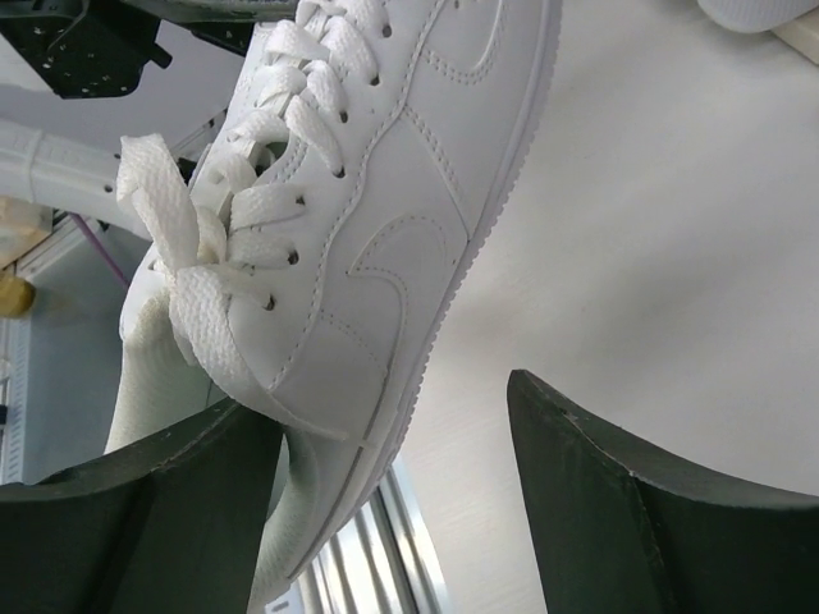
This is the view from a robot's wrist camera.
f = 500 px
Input: gripper to the chunky white sneaker at (305,269): go left or go right?
(1) right
(2) left
Output: 2
